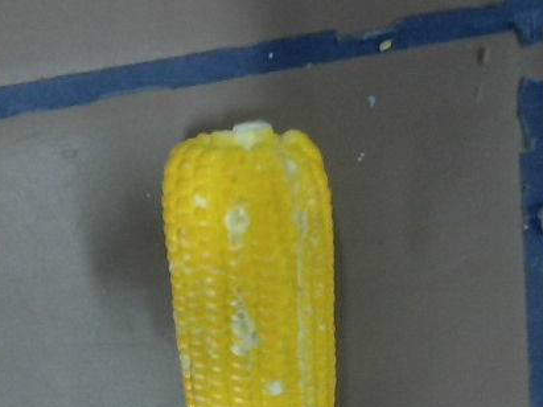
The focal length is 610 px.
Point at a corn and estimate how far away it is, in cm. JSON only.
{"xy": [247, 197], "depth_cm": 14.5}
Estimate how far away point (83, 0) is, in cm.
16.6
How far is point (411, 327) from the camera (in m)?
0.200
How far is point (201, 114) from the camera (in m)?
0.176
